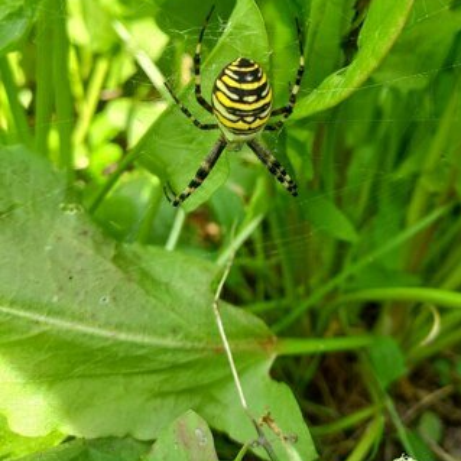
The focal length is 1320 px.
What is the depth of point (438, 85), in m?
0.26
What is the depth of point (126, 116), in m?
0.32
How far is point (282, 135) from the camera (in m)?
0.24
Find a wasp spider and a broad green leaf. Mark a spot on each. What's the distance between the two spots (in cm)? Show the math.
Wasp spider: at (239, 114), depth ≈ 24.2 cm
Broad green leaf: at (177, 130), depth ≈ 23.2 cm
Difference in the image plane ≈ 1.1 cm
Depth difference = 24.2 − 23.2 = 1.0 cm
Distance = √(difference in the image plane² + depth difference²) = √(1.1² + 1.0²) = 1.5 cm
